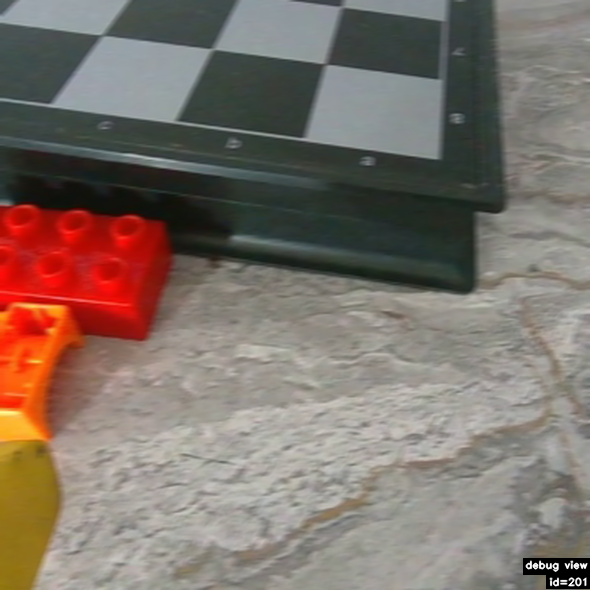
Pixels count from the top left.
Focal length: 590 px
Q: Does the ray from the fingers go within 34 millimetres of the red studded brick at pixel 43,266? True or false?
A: False
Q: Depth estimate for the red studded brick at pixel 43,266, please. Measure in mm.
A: 164
